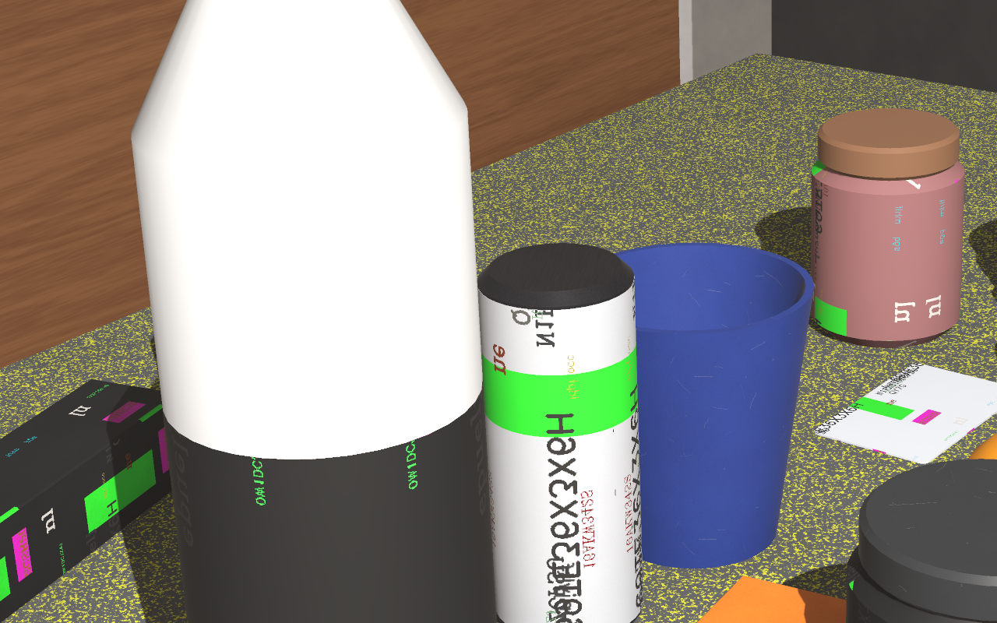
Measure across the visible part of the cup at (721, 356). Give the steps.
Actual size: about 12.3 cm
Edge pixels: (711, 243), (740, 561)
Apparent size = sqrt((740 - 711)^2 + (561 - 243)^2) = 319 px
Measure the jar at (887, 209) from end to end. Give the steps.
Actual size: about 11.0 cm
Edge pixels: (883, 347), (890, 108)
Apparent size = sqrt((890 - 883)^2 + (347 - 108)^2) = 239 px
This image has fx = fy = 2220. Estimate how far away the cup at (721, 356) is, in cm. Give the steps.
Depth = focal length * actual size / apparent size = 2220 * 12.3 / 319 = 85.6 cm
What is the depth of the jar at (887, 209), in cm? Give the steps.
Depth = focal length * actual size / apparent size = 2220 * 11.0 / 239 = 102.2 cm
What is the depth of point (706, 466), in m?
0.80
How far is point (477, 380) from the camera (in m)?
0.60
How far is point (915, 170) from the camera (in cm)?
96.9
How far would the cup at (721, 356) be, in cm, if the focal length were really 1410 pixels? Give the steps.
Depth = focal length * actual size / apparent size = 1410 * 12.3 / 319 = 54.4 cm
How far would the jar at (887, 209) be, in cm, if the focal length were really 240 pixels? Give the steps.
Depth = focal length * actual size / apparent size = 240 * 11.0 / 239 = 11.0 cm
